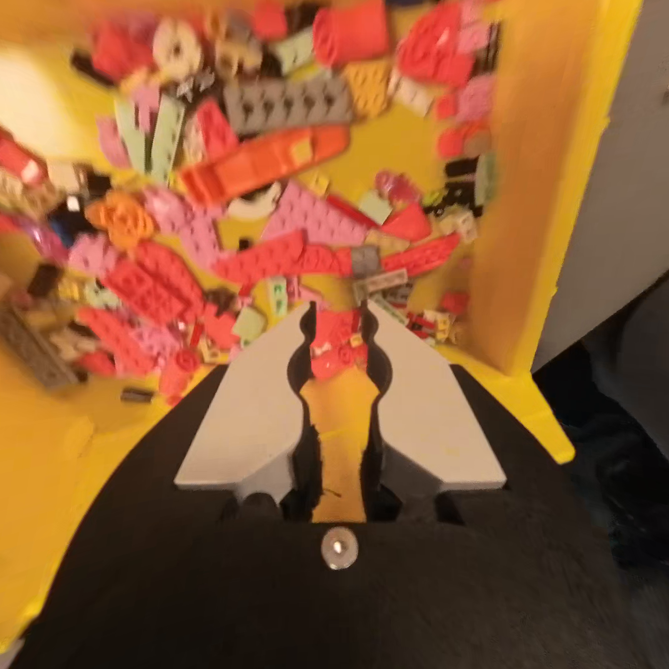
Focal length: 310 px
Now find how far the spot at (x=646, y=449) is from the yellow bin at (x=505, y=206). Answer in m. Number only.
1.582
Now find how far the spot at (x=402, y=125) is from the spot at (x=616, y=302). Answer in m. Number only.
0.238
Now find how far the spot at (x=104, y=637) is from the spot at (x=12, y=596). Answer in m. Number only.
0.155
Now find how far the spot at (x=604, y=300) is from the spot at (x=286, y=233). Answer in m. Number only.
0.262
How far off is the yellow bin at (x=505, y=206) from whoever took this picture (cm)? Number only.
15.8
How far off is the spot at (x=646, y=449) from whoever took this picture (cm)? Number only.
115.7
